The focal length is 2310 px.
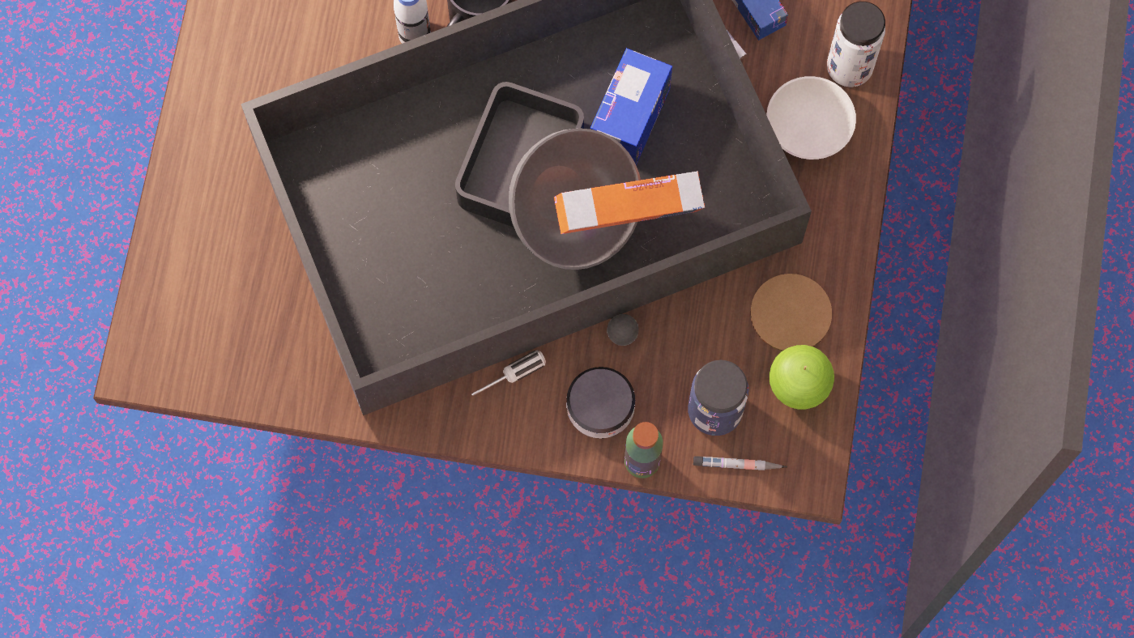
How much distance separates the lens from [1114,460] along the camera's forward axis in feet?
11.63

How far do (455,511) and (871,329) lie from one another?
0.71 m

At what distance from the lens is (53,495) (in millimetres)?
3530

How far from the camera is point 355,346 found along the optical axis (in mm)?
2903

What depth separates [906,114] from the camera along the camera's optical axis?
3712mm

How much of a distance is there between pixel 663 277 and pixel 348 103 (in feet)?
1.57

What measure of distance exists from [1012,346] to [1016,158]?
35.0cm

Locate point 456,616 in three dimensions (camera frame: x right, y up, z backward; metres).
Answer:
(-0.167, -0.449, -3.474)

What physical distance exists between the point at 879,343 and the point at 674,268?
2.819ft

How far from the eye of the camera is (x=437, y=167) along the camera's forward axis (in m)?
2.97

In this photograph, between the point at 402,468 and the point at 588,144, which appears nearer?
the point at 588,144

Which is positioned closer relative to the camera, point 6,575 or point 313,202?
point 313,202

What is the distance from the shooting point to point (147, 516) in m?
3.52

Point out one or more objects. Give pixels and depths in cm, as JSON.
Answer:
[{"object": "can", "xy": [600, 402], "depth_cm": 284.8}, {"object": "bowl", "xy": [564, 173], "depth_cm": 289.7}]

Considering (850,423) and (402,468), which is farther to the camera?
(402,468)

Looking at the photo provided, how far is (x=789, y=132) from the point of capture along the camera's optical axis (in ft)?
9.80

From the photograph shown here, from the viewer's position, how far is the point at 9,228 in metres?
3.66

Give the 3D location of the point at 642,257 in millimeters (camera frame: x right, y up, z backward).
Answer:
(96, 78, -2937)
